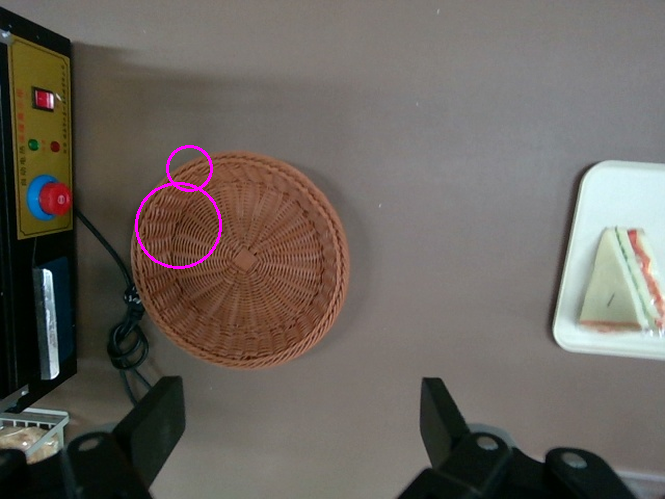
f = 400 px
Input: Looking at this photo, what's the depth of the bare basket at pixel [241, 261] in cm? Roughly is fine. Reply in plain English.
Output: The depth is 57 cm.
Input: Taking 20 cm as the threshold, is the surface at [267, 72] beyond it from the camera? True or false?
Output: True.
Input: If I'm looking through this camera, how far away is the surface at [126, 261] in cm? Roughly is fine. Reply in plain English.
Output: The depth is 60 cm.
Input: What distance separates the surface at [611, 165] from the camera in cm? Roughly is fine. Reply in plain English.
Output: It's 53 cm away.
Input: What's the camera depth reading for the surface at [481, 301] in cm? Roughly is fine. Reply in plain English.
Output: The surface at [481, 301] sits about 58 cm away.
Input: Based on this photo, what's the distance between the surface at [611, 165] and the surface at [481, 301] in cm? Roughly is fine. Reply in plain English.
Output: Approximately 24 cm.
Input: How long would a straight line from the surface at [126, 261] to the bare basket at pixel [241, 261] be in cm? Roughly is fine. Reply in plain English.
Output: 18 cm
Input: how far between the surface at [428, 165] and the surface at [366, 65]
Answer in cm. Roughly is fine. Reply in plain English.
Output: They're about 15 cm apart.
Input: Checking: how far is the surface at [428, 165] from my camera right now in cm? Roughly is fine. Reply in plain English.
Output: About 55 cm from the camera.
